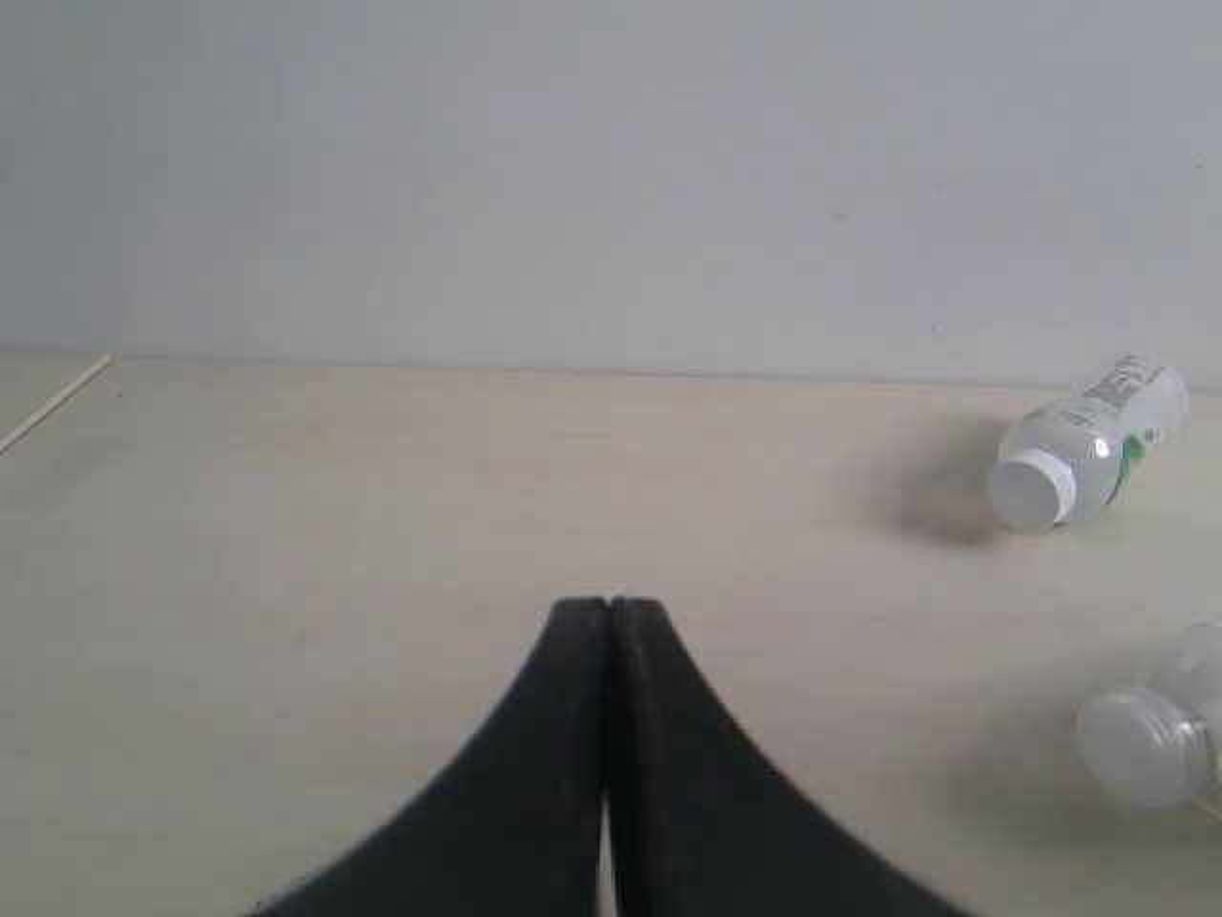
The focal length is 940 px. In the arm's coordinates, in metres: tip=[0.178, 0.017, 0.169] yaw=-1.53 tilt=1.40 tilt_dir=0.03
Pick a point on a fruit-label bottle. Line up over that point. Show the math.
Fruit-label bottle: at (1146, 742)
Where the gripper would land: below the image
Gap right in the image: about 0.187 m
Gap up in the image: about 0.138 m
Image right, in the arm's axes = (cos(yaw), sin(yaw)) = (cos(-1.53), sin(-1.53)) = (0.041, -0.999)
Image up, in the arm's axes = (-sin(yaw), cos(yaw)) = (0.999, 0.041)
Move = gap right * image right + gap up * image up = 0.187 * (0.041, -0.999) + 0.138 * (0.999, 0.041) = (0.146, -0.181) m
Goal = tip + move = (0.178, 0.017) + (0.146, -0.181) = (0.324, -0.164) m
Distance to move = sqrt(0.146^2 + (-0.181)^2) = 0.233 m
Lined up already (within 0.02 m)? 0.233 >= 0.02, so no
